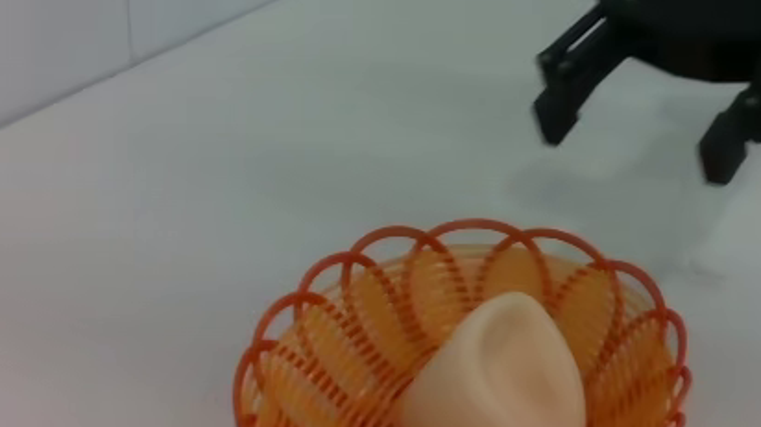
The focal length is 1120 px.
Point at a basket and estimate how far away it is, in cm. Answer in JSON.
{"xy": [318, 387], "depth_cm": 35.7}
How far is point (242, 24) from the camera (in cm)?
76.0
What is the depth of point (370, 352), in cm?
38.0
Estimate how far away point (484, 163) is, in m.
0.576
